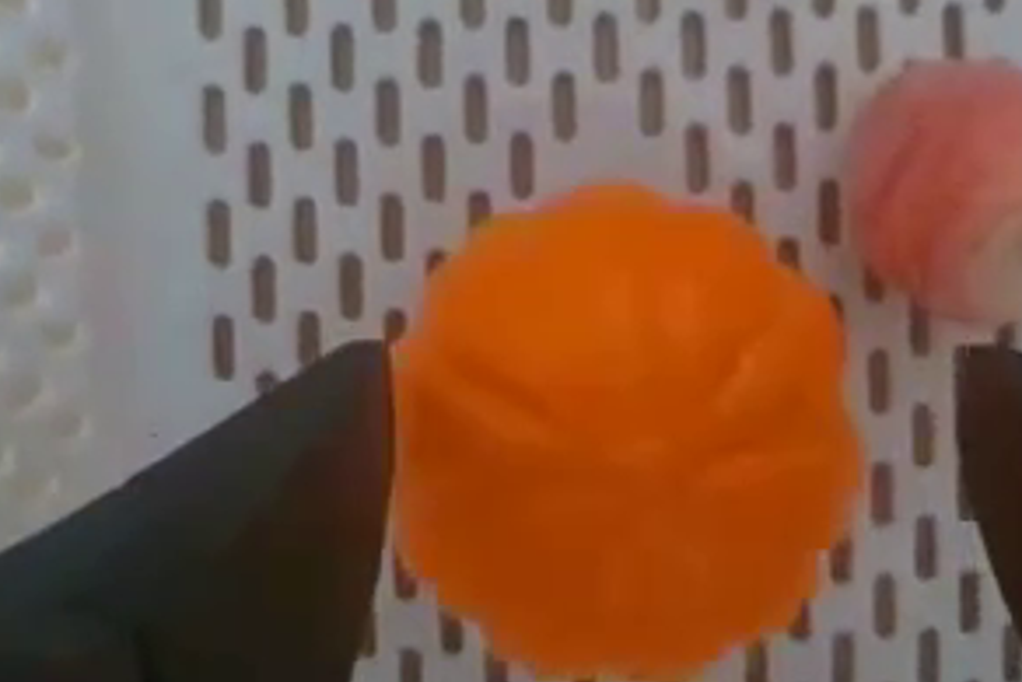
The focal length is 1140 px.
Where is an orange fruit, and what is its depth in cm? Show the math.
Position in the image: (624, 424)
Edges: (622, 672), (633, 186)
Apparent size = sqrt((633 - 622)^2 + (672 - 186)^2) = 486 px
Actual size: about 5.0 cm
Depth = focal length * actual size / apparent size = 1140 * 5.0 / 486 = 11.7 cm
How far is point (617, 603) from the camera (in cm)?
11.3
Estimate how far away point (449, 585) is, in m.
0.118
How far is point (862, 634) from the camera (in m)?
0.152
